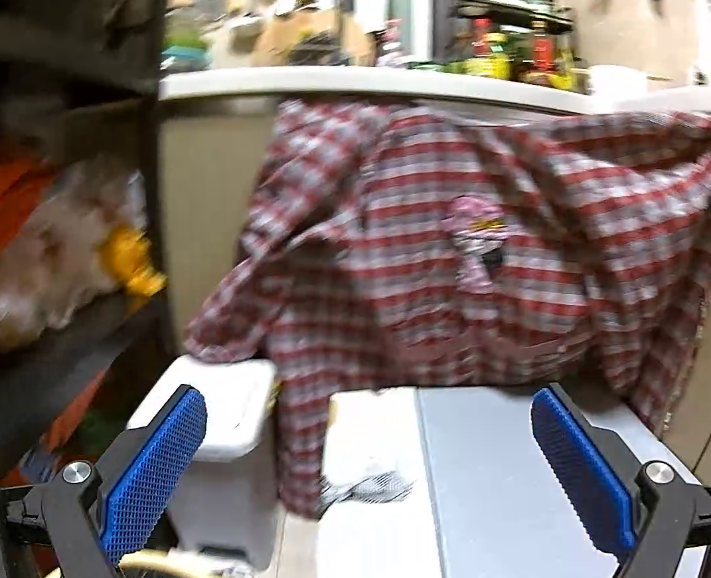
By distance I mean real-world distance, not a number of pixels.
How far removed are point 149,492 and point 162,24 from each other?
0.720 m

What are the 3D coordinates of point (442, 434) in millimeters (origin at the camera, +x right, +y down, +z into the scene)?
(125, 213, 563)

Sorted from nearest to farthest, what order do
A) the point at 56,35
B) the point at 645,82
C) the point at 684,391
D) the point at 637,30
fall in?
the point at 56,35
the point at 684,391
the point at 645,82
the point at 637,30

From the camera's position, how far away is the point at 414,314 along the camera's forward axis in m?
0.682

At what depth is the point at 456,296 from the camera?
66.8cm

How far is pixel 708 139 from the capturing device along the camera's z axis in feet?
1.179

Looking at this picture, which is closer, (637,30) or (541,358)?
(541,358)

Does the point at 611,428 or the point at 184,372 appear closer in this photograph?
the point at 611,428

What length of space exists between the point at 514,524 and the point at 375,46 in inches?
47.33

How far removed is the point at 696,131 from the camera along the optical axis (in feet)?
1.191

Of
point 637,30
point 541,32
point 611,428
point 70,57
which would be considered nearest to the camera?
point 70,57

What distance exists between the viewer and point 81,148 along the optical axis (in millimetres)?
604

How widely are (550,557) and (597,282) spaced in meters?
0.365

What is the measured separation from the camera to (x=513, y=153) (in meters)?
0.545

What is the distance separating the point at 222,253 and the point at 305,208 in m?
0.176

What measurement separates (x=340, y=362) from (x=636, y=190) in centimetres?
57.0

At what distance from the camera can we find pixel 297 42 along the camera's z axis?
882 millimetres

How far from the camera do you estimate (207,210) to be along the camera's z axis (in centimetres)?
65.0

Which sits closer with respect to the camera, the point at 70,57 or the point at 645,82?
the point at 70,57

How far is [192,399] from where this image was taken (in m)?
0.105

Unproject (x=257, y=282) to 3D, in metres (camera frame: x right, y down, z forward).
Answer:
(-0.156, -0.009, 0.641)

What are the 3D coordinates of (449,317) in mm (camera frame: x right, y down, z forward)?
(161, 49, 688)

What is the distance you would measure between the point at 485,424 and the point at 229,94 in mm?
665
